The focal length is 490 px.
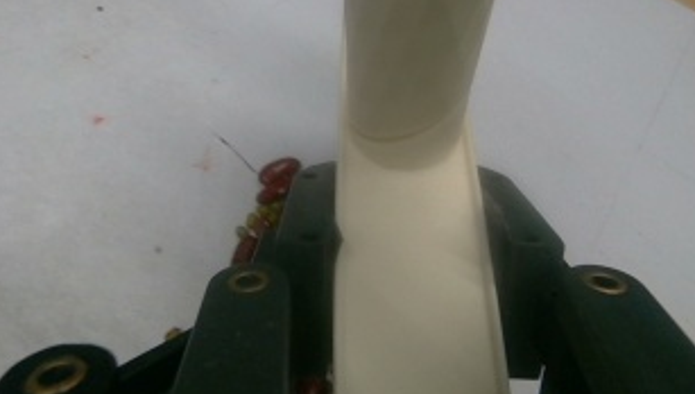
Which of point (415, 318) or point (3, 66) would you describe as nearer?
point (415, 318)

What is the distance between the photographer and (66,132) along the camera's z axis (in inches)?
7.07

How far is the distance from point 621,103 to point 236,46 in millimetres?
194

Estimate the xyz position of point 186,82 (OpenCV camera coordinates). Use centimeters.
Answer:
(-6.6, -4.7, 20.2)

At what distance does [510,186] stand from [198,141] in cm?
12.9

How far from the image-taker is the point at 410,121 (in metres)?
0.095

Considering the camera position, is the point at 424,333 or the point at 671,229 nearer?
the point at 424,333

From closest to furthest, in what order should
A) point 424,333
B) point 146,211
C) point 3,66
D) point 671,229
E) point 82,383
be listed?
1. point 82,383
2. point 424,333
3. point 146,211
4. point 3,66
5. point 671,229

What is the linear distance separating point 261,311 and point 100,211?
12.3 cm

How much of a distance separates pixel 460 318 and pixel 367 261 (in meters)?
0.018

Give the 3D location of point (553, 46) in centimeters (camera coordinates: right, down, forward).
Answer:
(11.2, -8.2, 26.4)

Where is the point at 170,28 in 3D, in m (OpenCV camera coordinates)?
(-0.078, -0.074, 0.217)

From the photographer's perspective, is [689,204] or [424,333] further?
[689,204]

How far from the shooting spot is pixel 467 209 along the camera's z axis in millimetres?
91

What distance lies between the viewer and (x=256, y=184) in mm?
183

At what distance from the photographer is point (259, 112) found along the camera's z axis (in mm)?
201

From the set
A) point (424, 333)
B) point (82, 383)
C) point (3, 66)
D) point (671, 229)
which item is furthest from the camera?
point (671, 229)

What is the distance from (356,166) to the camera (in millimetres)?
98

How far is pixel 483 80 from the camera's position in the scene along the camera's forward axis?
9.37 inches

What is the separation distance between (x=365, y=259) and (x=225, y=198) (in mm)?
103

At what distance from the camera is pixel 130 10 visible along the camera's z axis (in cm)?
21.7

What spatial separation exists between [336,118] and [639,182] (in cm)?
14.2

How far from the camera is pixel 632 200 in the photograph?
21.6 cm
